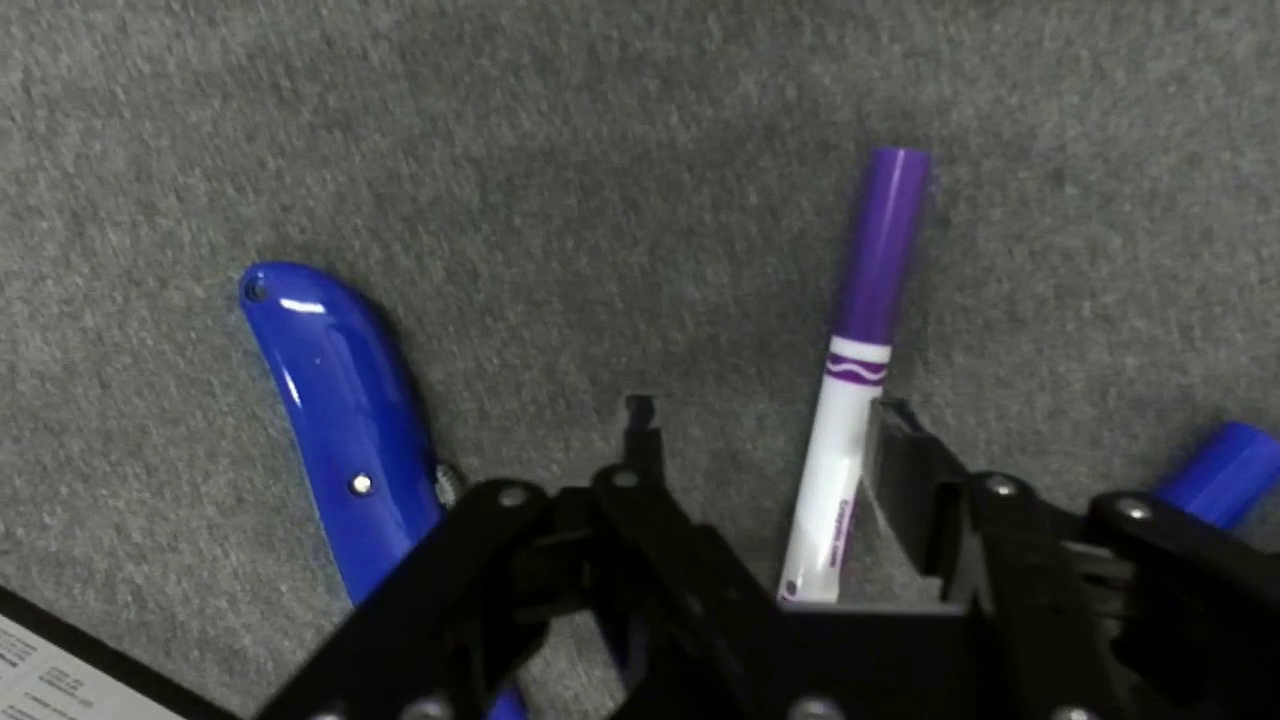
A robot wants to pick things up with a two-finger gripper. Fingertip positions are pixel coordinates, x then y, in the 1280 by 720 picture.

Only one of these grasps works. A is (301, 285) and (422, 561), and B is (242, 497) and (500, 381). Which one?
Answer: B

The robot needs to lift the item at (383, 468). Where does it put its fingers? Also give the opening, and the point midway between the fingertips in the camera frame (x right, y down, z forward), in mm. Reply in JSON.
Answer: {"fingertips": [[264, 441], [461, 393]], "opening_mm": 53, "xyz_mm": [-72, 14, 190]}

